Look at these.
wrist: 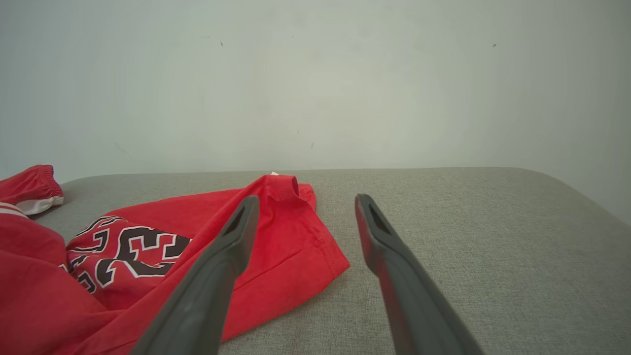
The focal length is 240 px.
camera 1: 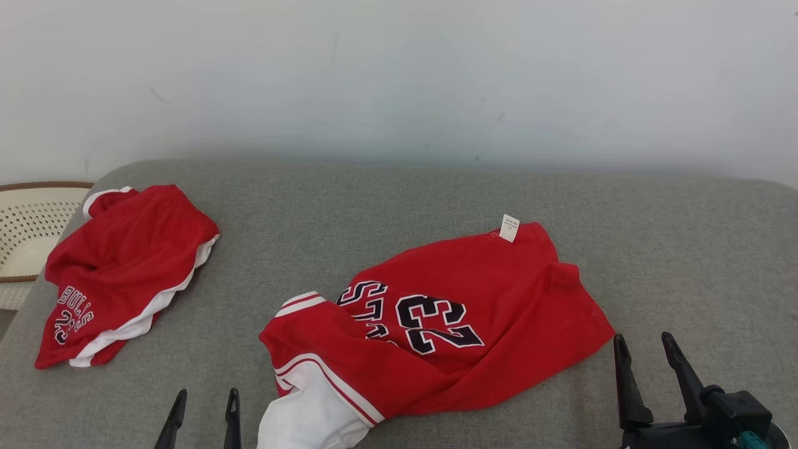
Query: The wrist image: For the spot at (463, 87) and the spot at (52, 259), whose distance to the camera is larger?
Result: The farther one is the spot at (463, 87).
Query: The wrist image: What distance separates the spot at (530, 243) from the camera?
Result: The camera is 0.242 m from the spot at (530, 243).
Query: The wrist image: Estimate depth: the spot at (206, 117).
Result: The spot at (206, 117) sits about 0.586 m away.
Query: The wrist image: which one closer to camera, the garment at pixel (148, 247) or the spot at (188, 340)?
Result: The nearer one is the spot at (188, 340).
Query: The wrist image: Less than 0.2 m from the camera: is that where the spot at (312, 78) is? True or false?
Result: false
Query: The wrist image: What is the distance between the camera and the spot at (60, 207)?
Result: 0.375 m.
